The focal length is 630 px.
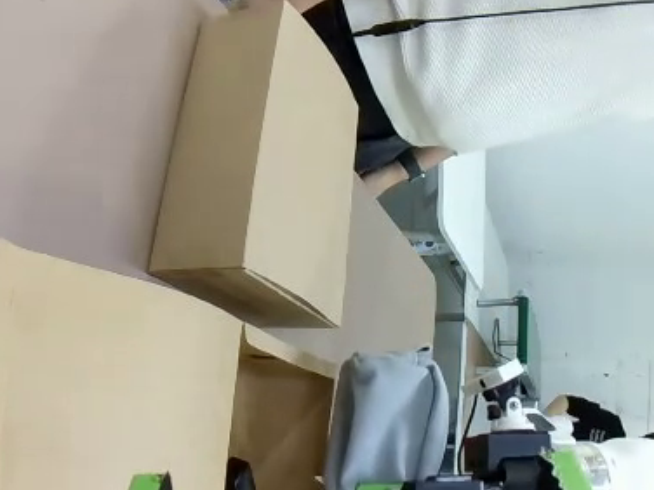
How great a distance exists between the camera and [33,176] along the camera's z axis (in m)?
0.369

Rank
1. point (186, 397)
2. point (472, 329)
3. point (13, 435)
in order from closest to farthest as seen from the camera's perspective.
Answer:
point (13, 435) → point (186, 397) → point (472, 329)

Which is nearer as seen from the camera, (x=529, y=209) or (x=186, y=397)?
(x=186, y=397)

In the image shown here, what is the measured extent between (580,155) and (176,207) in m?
2.729

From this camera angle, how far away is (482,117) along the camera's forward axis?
86.5cm

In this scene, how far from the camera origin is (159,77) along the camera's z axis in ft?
1.601

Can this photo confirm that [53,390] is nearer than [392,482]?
Yes

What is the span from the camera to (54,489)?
0.909 ft

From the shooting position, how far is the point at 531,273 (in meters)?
3.651

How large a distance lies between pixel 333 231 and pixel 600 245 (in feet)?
10.657

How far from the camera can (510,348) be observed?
244.9cm

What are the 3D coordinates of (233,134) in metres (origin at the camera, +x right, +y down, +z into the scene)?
(-0.071, -0.085, 0.475)

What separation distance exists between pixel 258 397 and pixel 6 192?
34.6 cm

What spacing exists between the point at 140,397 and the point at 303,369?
21.8 cm

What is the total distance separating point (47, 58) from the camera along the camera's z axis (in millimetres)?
380

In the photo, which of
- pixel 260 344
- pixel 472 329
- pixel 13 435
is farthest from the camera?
pixel 472 329

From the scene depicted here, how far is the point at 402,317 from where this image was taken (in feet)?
3.577

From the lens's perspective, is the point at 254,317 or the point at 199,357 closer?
the point at 199,357

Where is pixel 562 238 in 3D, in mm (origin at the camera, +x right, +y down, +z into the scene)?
(1353, -56, 3465)

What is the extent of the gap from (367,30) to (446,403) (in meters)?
0.543

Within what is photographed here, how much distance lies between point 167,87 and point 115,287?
8.80 inches

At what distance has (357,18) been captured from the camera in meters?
0.839

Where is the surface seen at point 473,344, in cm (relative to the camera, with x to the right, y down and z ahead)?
(52.1, 34.7, 217.0)
